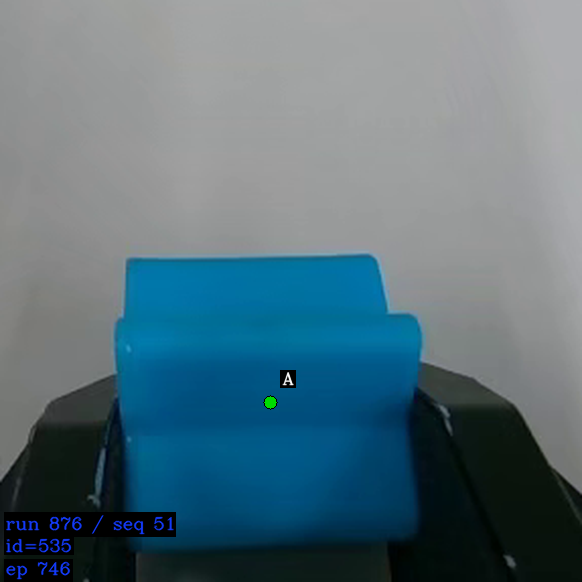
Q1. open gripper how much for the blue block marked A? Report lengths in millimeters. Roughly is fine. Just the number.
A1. 29

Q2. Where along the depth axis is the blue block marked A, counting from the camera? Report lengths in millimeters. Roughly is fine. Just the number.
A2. 78

